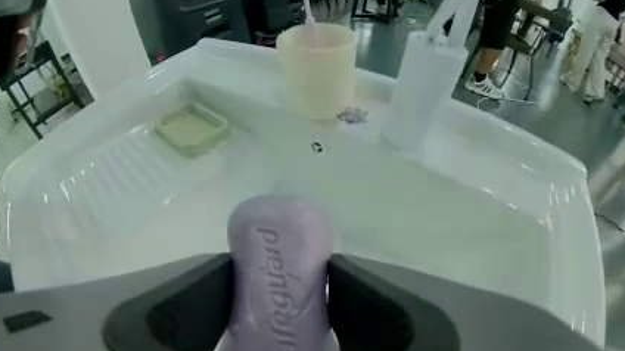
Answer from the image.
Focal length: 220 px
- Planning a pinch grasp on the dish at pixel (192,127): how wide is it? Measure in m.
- about 0.087 m
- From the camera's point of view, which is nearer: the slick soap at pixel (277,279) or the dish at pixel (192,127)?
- the slick soap
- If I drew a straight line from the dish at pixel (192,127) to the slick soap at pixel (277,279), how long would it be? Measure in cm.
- about 31.0 cm
